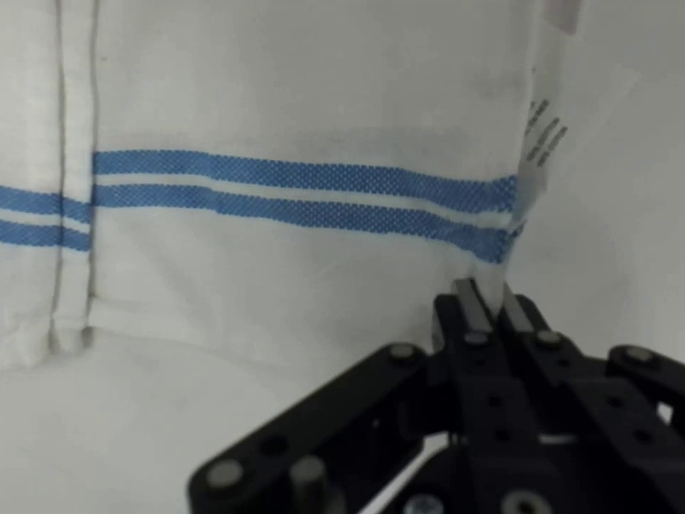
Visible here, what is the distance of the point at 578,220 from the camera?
0.21 meters

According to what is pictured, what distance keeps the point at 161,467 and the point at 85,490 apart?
5.3cm

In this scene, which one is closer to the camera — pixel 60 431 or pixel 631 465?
pixel 631 465

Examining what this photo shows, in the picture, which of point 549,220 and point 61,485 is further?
point 61,485

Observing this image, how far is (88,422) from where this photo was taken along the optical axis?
0.30 m

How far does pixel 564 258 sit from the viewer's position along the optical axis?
22.1 centimetres

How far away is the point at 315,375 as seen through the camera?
0.678 feet

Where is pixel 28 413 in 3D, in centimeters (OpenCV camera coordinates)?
(-16.9, 8.5, 29.8)

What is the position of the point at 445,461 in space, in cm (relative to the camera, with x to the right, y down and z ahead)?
(1.9, 3.7, 9.3)

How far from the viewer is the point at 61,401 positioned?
29.2 centimetres

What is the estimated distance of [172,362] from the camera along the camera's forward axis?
0.893ft

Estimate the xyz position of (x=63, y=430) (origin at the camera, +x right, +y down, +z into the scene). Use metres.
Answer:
(-0.153, 0.096, 0.302)

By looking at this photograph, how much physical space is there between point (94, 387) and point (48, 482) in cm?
8.5

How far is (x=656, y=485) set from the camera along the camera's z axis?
7.3 cm

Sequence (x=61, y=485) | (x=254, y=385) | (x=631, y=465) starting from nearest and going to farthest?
1. (x=631, y=465)
2. (x=254, y=385)
3. (x=61, y=485)

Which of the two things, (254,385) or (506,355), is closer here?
(506,355)

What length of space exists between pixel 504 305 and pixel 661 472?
7.4cm

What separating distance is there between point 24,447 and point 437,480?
0.998ft

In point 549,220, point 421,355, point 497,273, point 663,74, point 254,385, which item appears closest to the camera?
point 421,355

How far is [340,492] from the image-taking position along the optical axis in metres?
0.10

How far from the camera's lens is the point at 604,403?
0.309 feet

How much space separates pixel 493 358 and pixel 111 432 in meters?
0.25

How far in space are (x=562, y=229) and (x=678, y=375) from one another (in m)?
0.11
